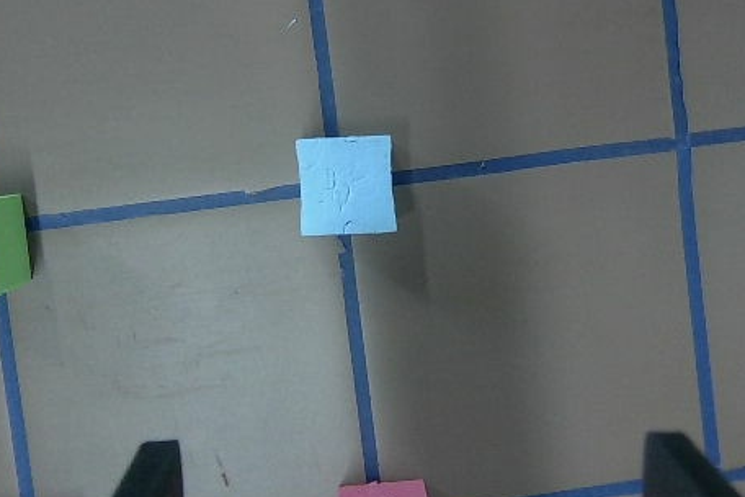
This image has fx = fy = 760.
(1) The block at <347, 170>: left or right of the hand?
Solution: Left.
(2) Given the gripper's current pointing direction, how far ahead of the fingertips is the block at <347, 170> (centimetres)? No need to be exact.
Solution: 31 centimetres.
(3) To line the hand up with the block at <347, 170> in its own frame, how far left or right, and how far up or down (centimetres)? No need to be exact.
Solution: Left: 1 centimetre and up: 3 centimetres.
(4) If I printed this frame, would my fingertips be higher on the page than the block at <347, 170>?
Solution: No.
